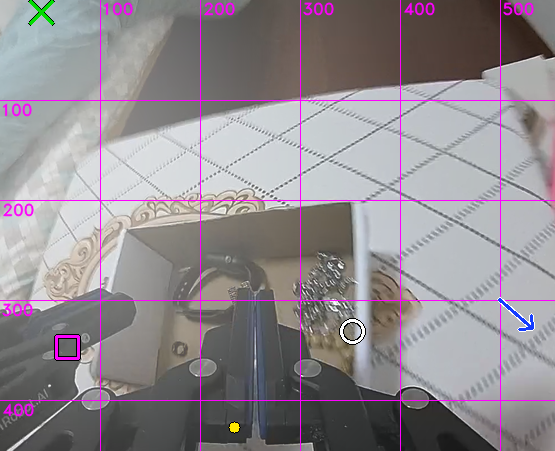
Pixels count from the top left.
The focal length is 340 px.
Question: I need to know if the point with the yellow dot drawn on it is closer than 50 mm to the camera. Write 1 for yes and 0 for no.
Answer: 0

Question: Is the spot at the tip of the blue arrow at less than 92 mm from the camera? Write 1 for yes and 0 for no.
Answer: 0

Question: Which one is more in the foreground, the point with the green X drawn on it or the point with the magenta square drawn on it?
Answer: The point with the magenta square drawn on it

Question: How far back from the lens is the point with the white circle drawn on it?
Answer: 229 mm

